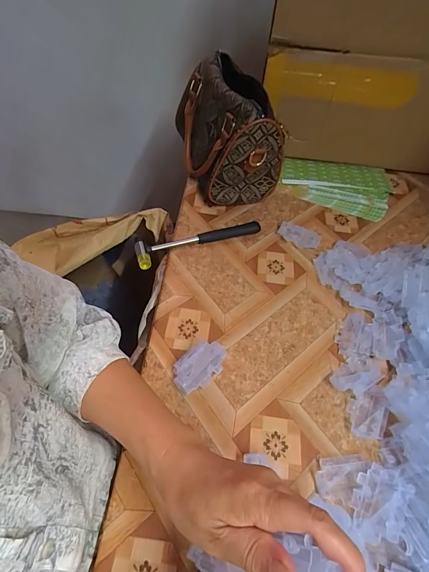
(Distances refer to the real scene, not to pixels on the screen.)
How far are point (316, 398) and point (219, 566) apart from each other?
0.667ft

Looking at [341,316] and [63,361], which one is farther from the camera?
[341,316]

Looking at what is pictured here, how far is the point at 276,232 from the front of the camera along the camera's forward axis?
0.576m

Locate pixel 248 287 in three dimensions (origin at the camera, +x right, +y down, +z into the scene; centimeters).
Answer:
(5.2, 0.3, 49.8)

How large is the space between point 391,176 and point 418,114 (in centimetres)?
12.1

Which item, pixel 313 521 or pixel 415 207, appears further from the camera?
pixel 415 207

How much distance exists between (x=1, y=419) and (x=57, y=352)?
0.376ft

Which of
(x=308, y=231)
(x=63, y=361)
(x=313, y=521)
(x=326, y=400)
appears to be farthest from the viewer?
(x=308, y=231)

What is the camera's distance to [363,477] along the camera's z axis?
334 millimetres

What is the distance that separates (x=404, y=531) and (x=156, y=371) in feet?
0.963

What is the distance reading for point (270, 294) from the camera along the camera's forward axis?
0.495 metres

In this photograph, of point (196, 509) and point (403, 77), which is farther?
point (403, 77)

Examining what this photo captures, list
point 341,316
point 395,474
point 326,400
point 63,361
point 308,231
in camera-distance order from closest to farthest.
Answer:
point 63,361 < point 395,474 < point 326,400 < point 341,316 < point 308,231

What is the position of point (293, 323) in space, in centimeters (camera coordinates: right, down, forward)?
(11.2, 5.4, 46.6)

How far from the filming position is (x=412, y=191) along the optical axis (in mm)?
695

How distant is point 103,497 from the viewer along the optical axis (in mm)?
321

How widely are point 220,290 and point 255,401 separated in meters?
0.170

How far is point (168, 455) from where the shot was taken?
0.794 feet

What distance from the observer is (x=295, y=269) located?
53.1cm

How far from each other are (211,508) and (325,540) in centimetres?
6.6

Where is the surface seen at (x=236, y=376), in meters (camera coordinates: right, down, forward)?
(0.027, 0.114, 0.409)

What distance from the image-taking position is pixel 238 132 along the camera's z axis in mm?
510

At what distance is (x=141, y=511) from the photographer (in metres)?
0.312
